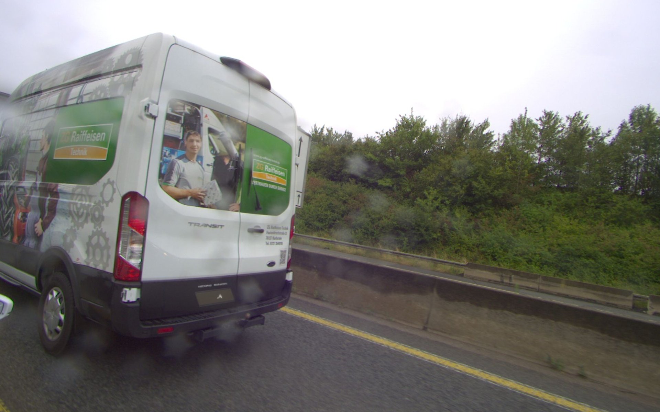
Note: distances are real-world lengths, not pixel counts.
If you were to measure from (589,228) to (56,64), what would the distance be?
29519mm

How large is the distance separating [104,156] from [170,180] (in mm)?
647

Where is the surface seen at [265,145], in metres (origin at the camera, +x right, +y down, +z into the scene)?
(-0.64, -0.65, 3.29)

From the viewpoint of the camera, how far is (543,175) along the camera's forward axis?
3215 centimetres

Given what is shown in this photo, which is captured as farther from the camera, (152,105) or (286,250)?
(286,250)

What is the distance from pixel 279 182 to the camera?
348cm

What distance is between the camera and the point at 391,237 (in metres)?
28.6

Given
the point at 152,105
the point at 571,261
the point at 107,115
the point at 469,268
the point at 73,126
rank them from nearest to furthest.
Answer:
the point at 152,105 < the point at 107,115 < the point at 73,126 < the point at 469,268 < the point at 571,261

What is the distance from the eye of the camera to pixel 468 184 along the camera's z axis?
29340 millimetres

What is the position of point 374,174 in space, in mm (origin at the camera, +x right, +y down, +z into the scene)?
(4739, -4364, 37695)

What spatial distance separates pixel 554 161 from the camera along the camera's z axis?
2869cm

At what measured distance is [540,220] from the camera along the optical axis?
26.4m

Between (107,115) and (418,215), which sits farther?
(418,215)

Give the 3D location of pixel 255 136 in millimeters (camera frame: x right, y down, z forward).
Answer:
(-703, -708, 3147)

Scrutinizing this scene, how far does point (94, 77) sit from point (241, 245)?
1877 millimetres

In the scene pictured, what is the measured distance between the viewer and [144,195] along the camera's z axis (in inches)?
94.5

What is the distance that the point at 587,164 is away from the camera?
1134 inches

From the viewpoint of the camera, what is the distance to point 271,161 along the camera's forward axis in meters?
3.36

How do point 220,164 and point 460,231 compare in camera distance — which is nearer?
point 220,164

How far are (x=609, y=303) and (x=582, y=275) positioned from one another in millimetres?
4659

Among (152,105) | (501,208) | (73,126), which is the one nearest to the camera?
(152,105)

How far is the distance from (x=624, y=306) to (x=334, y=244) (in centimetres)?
1784

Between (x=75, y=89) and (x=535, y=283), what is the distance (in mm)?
21798
